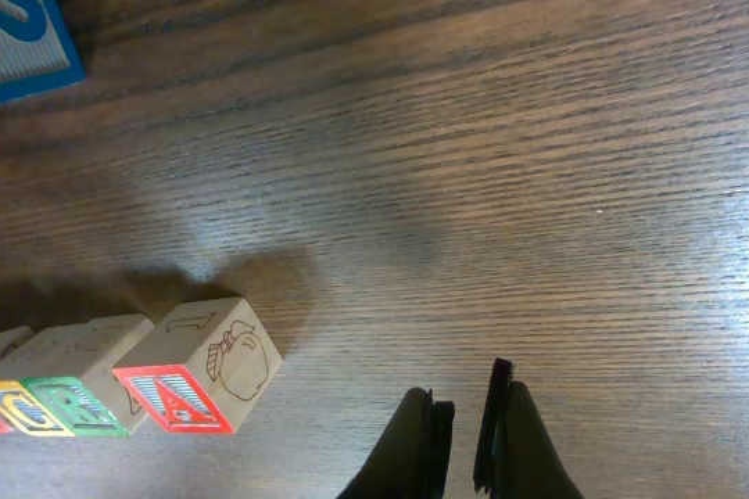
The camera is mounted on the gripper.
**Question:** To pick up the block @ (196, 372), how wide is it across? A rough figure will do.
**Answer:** 43 mm.

